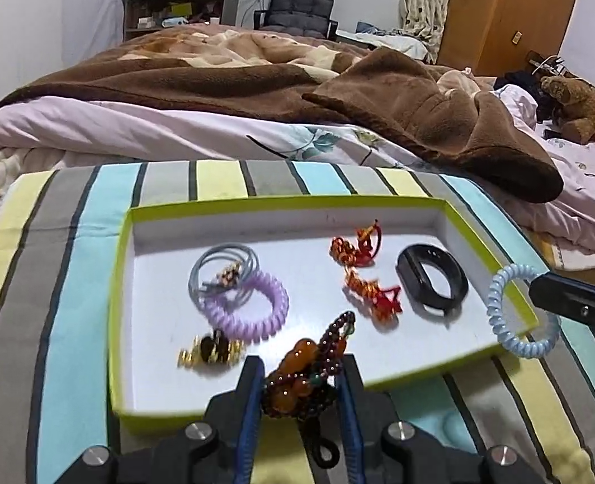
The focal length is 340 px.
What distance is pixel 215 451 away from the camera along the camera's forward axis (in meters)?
0.072

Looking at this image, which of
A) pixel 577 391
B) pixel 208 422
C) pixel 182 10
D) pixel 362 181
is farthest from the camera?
pixel 182 10

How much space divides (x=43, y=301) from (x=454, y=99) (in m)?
0.729

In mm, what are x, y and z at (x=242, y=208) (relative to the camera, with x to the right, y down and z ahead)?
(-41, -25, 254)

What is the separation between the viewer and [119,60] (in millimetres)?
597

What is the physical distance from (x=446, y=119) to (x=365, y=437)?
2.117 ft

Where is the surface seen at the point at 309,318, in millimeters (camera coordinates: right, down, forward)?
(8, 49, 218)

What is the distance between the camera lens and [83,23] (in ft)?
4.445

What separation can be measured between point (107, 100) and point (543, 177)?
2.584 feet

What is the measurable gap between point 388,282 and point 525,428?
0.154 metres

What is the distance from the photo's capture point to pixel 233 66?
73.5 centimetres

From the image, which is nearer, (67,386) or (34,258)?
(67,386)

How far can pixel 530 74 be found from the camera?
1296 millimetres

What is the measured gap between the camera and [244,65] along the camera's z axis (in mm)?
746

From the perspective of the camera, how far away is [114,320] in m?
0.159

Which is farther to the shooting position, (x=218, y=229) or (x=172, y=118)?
(x=172, y=118)

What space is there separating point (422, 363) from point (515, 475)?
0.517 feet

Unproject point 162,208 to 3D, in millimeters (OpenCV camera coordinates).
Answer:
(-96, -25, 232)

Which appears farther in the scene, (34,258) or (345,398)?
(34,258)

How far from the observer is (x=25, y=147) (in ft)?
1.407

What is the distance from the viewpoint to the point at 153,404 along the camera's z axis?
156mm

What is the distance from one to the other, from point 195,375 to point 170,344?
0.026 meters

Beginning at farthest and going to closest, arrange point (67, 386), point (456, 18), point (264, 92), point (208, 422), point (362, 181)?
point (456, 18), point (264, 92), point (362, 181), point (67, 386), point (208, 422)
